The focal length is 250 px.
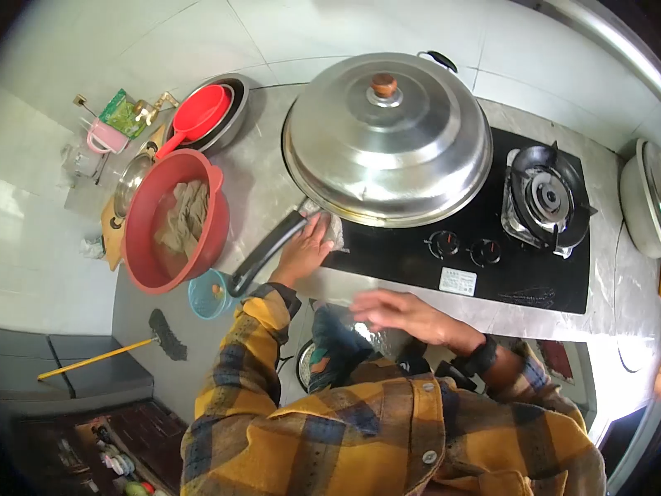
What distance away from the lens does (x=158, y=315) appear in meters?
1.67

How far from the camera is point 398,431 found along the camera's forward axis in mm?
170

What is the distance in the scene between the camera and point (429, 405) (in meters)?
0.20

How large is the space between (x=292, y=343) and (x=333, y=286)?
1011 millimetres

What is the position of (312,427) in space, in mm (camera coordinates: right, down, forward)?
(-15, 150, 172)

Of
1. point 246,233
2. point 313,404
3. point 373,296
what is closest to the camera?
point 313,404

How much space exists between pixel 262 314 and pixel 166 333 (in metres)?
1.86

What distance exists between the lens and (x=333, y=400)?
0.630 ft

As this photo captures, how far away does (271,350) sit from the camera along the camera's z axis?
0.34m

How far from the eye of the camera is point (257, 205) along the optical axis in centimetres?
61.7

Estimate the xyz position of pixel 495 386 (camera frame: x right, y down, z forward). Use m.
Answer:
(0.234, 0.197, 0.261)

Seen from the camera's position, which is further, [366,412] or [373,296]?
[373,296]

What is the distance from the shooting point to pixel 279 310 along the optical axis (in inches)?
14.71

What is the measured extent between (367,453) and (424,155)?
349 mm

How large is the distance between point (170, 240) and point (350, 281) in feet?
1.72

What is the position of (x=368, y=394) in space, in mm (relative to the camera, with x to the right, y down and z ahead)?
(36, 138, 207)

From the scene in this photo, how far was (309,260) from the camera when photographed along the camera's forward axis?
478 mm

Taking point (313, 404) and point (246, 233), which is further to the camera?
point (246, 233)

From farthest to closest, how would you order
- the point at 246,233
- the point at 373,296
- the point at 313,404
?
the point at 246,233 > the point at 373,296 > the point at 313,404

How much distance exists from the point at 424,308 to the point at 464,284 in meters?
0.21

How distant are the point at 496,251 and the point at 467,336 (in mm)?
252

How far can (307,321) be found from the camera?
1408 mm
